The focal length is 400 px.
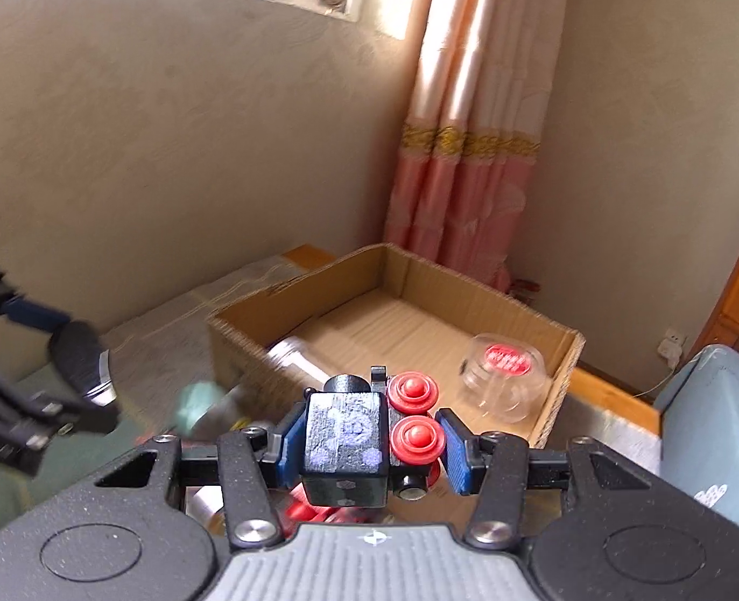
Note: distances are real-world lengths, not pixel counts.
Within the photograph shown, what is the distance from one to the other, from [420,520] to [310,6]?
64.9 centimetres

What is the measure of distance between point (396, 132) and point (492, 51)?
249 millimetres

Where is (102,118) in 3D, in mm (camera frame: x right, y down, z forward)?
(-247, -173, 283)

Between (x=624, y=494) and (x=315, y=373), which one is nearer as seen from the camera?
(x=624, y=494)

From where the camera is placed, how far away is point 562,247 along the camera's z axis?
120.4 centimetres

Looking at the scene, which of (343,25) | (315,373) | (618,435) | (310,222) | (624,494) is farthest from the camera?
(310,222)

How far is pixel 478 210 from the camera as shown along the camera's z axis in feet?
2.75

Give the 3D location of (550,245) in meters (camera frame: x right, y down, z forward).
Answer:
(0.598, -0.187, 1.224)

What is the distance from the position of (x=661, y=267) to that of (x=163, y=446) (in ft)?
4.50

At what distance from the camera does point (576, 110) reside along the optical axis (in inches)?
40.11

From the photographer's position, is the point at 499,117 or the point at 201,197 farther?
the point at 499,117

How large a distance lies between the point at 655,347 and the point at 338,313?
4.087 ft

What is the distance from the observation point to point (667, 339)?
3.577ft

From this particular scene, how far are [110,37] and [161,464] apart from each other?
375 millimetres

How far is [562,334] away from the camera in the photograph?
379mm

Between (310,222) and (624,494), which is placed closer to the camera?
(624,494)

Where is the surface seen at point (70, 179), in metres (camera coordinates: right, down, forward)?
(-0.276, -0.117, 0.282)

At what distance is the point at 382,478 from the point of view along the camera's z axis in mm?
103

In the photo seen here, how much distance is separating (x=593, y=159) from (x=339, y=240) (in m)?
0.87

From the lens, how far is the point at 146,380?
0.32 meters

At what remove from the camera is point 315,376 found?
0.28m

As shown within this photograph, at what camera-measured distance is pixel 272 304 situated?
1.139 ft

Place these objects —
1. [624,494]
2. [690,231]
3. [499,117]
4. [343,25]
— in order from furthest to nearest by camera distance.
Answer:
[690,231] → [499,117] → [343,25] → [624,494]
